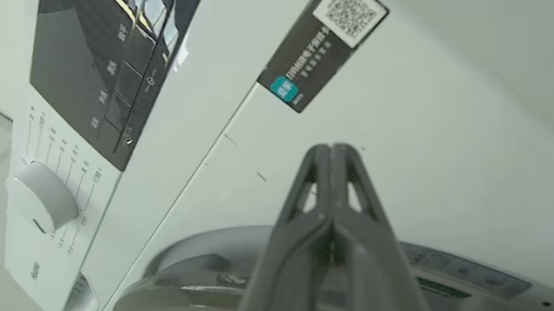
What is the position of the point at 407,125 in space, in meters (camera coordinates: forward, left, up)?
(0.187, -0.058, 0.014)

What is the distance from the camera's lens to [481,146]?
0.588 ft

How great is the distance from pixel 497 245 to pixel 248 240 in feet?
0.508

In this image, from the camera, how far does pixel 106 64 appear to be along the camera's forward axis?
25.0 cm

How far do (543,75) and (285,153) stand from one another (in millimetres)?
128

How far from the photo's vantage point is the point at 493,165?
0.600 ft

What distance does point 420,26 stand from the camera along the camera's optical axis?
0.509ft

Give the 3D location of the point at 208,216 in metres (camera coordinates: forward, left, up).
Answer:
(0.300, 0.046, -0.040)

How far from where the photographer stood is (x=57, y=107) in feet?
0.992

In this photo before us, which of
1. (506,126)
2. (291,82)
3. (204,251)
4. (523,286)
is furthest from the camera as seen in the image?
(204,251)

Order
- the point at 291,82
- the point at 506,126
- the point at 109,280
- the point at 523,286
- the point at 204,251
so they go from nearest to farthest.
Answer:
1. the point at 506,126
2. the point at 291,82
3. the point at 523,286
4. the point at 204,251
5. the point at 109,280

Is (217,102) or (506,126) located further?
(217,102)

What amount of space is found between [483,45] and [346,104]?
63 millimetres

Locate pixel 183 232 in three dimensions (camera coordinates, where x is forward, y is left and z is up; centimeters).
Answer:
(32.5, 6.7, -5.5)

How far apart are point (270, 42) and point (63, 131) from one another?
0.195 meters

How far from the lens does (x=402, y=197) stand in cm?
21.7

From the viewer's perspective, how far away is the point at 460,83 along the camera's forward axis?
164 mm

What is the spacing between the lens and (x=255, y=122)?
0.224m

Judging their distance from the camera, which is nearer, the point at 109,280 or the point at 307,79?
the point at 307,79

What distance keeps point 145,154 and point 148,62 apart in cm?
7.3

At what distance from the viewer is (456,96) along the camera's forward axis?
16.8 centimetres

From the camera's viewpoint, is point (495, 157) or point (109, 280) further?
point (109, 280)

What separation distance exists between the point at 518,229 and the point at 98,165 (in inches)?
10.66
